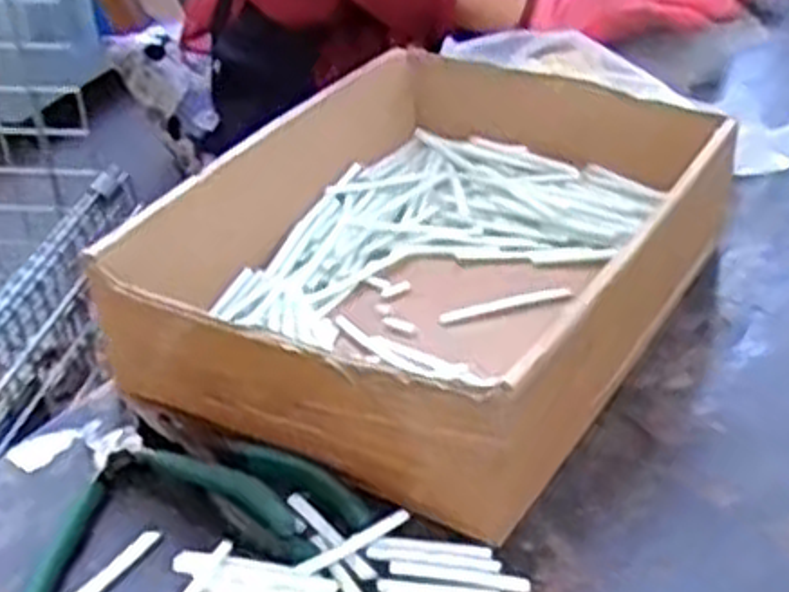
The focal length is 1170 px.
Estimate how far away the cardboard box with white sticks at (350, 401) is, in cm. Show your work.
Opposite edges: (90, 247), (578, 442)
Actual span ≈ 30.1 cm
Apparent span = √((578 − 90)² + (442 − 247)²) = 526 px
Depth = focal length × actual span / apparent span = 1170 × 30.1 / 526 = 67.0 cm
